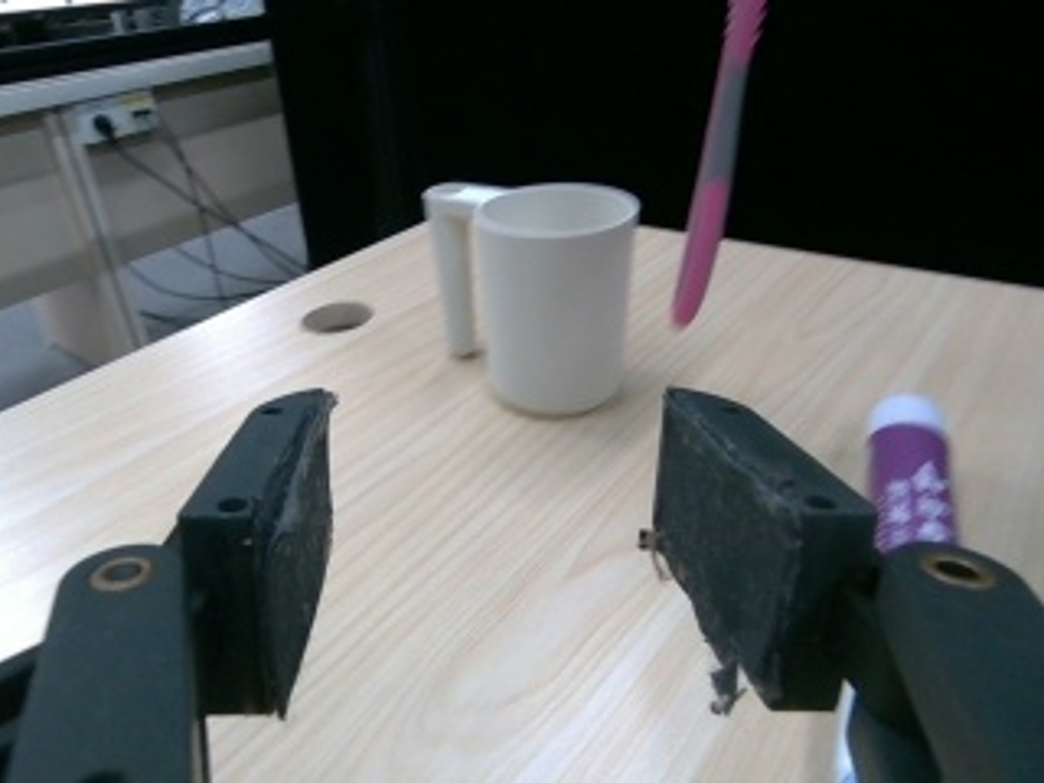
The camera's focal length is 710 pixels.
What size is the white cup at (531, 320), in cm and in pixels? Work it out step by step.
Actual size ≈ 11.6 cm
Edges: (531, 187), (531, 412)
Size in the image = 412 − 187 = 225 px
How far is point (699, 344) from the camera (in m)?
0.410
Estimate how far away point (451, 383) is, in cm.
39.7
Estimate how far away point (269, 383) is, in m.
0.415
